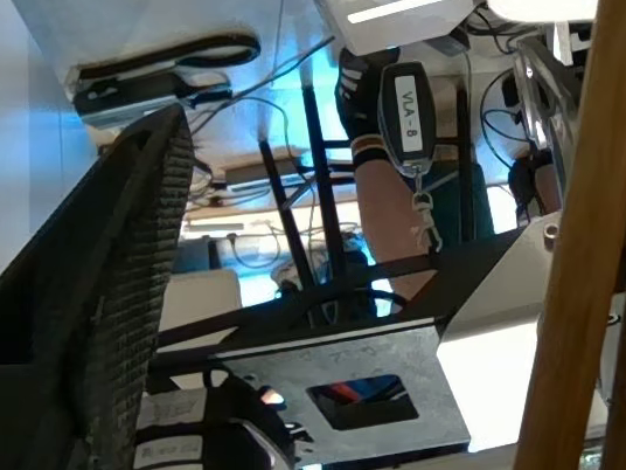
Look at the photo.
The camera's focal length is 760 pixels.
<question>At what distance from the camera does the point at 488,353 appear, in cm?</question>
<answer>Estimated at 36.6 cm.</answer>
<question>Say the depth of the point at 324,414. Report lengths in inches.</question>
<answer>17.1 in.</answer>
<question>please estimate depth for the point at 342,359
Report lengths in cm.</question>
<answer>Approximately 38.9 cm.</answer>
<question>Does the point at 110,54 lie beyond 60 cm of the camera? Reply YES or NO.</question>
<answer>YES.</answer>
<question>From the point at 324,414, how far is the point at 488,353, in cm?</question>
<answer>Looks like 11.2 cm.</answer>
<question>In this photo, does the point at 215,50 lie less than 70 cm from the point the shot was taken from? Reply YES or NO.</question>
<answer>NO.</answer>
